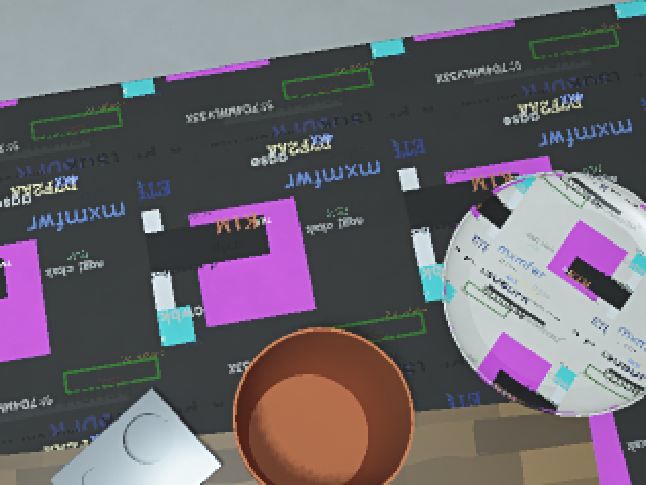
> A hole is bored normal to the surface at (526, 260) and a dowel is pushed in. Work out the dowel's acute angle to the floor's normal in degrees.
0°
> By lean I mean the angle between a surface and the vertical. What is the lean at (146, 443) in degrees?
90°
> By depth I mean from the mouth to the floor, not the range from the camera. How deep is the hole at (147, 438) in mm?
10 mm
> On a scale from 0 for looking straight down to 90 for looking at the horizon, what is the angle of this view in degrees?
16°
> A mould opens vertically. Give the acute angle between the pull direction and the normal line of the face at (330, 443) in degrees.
0°
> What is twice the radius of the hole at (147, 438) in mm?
33 mm
